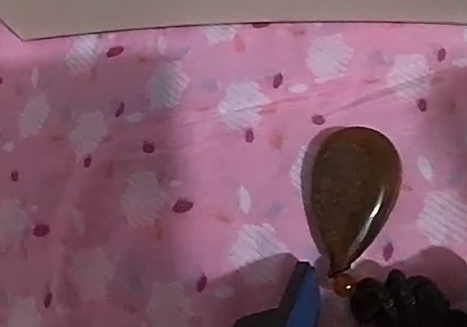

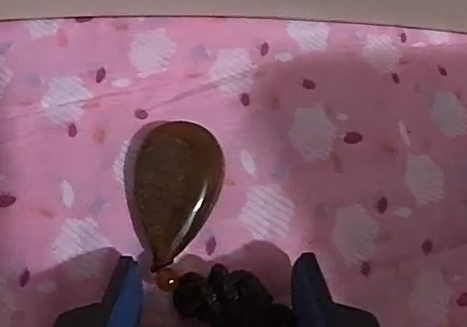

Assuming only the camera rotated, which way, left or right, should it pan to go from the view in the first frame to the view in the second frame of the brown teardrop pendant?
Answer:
Right.
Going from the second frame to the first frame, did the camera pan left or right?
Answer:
Left.
